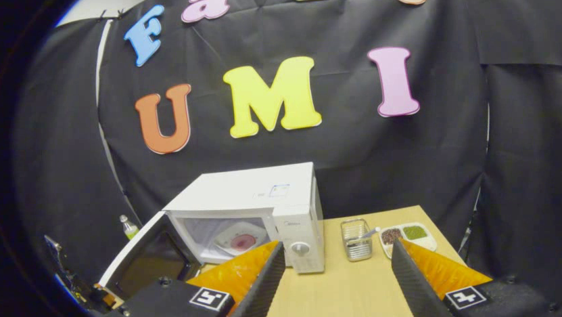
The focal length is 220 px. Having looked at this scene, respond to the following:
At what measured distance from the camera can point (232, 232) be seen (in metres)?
0.68

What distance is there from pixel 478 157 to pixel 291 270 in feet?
3.13

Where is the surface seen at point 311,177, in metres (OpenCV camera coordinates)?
(0.092, 0.064, 0.651)

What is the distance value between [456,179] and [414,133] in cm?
34.1

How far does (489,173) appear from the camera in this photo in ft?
2.12

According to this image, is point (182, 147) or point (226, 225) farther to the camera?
point (182, 147)

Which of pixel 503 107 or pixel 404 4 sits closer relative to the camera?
pixel 503 107

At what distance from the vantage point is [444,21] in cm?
55.3

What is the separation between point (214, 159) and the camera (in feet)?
2.96

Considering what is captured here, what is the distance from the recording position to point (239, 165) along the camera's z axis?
2.942ft

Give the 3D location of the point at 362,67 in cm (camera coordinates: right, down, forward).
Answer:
(29.4, -40.4, 72.4)

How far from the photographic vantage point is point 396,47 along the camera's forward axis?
25.90 inches

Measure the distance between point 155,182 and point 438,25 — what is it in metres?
1.55

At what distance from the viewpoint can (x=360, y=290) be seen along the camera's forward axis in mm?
411

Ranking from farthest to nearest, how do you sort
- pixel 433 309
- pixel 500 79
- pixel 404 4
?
pixel 404 4 > pixel 500 79 > pixel 433 309

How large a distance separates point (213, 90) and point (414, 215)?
3.124ft

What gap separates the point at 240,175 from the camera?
769 millimetres

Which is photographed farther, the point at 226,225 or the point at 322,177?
the point at 322,177

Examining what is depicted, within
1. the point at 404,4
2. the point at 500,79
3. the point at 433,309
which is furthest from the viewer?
the point at 404,4

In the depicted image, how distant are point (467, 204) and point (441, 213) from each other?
160 mm

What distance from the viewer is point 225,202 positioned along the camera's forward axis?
1.835ft

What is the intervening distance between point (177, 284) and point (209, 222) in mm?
650

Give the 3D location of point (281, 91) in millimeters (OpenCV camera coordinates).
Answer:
(-9, -295, 807)
